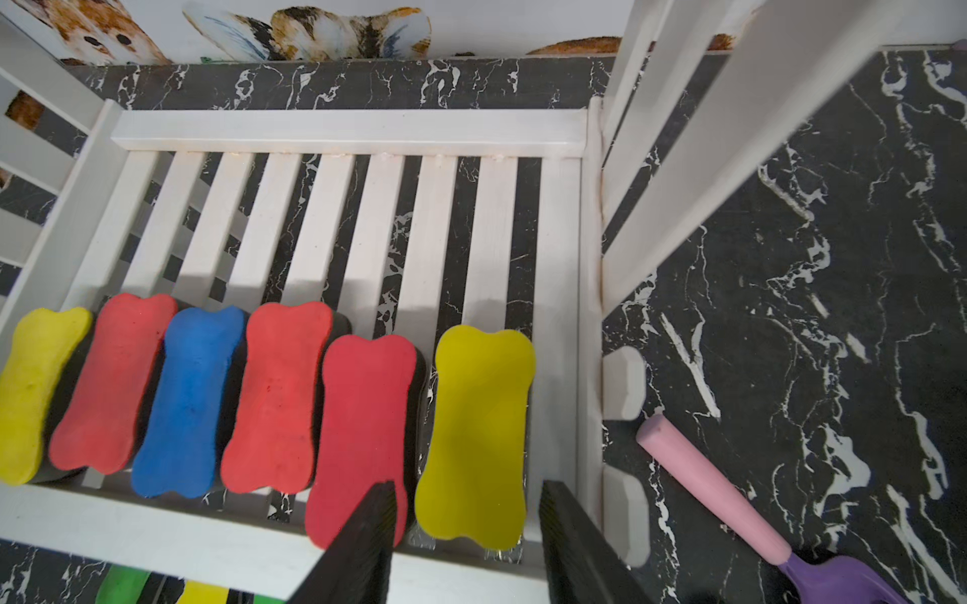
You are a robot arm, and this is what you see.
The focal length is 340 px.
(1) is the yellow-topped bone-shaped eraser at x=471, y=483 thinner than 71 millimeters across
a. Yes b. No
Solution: a
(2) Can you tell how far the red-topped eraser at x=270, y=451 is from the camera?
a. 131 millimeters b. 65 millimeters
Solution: a
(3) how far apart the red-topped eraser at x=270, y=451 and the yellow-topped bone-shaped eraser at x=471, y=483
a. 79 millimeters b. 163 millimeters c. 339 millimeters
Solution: a
